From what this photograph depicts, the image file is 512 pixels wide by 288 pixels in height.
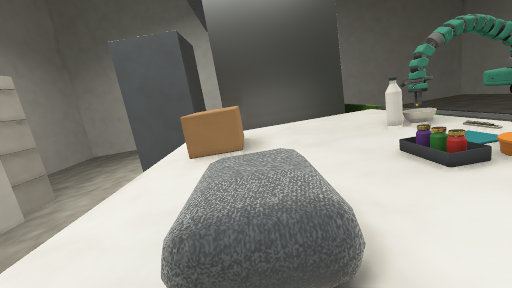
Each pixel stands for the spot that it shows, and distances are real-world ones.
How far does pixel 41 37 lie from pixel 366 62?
1003.2 centimetres

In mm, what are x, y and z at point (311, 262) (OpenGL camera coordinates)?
(76, -163, -317)

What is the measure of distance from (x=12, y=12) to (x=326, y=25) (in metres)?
8.065

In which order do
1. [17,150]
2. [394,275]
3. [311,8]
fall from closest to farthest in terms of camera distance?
[394,275]
[311,8]
[17,150]

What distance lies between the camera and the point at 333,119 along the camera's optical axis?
7.104 feet

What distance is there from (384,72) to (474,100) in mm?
2533

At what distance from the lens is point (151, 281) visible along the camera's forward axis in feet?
1.533

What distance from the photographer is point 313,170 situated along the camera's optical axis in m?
0.523

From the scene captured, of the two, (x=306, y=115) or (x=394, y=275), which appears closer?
(x=394, y=275)

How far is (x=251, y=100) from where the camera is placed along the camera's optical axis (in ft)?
10.233

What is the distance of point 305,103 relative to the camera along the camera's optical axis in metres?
3.149

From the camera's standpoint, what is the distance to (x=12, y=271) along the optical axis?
586 mm

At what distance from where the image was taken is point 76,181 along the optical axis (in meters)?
4.898

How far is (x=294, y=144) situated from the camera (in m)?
1.435

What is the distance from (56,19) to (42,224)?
7423 mm

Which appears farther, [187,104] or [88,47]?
[88,47]

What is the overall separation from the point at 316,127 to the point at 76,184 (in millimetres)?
5021

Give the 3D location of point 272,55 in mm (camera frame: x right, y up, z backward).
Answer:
(215, 1153, -3015)

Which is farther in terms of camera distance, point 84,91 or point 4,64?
point 84,91

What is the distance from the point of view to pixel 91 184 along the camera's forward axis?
4.441 metres

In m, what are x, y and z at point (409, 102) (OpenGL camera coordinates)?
(5.353, 1.447, -8.067)

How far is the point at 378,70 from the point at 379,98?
93.8cm

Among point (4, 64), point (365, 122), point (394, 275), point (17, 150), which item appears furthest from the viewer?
point (4, 64)
